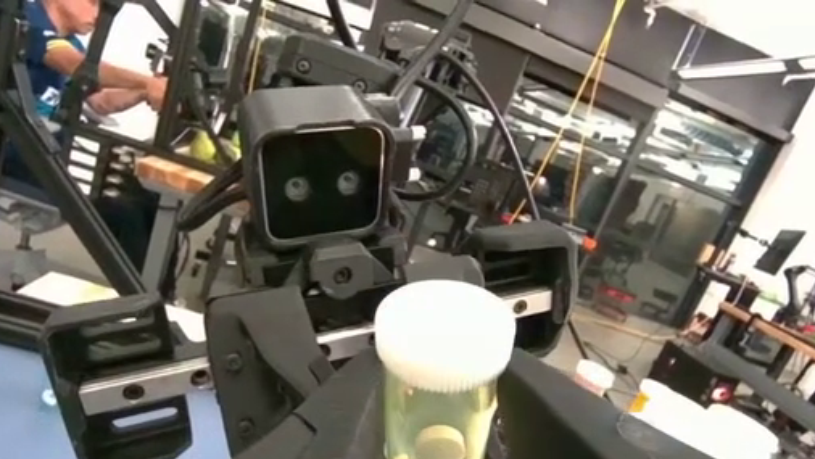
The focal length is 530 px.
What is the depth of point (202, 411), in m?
0.52
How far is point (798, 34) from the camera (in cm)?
345.3
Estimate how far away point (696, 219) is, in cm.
476.2
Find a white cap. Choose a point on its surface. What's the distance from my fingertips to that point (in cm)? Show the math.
Where the fingertips would meet: pixel (454, 375), depth ≈ 10.9 cm
White cap: pixel (445, 321), depth ≈ 10.0 cm
Ahead = object depth − fingertip depth = 10.0 − 10.9 = -0.9 cm
Right of the fingertips ≈ -0.3 cm
Down from the fingertips ≈ -1.2 cm
Distance = √(ahead² + right² + down²) = √((-0.9)² + (-0.3)² + (-1.2)²) = 1.5 cm
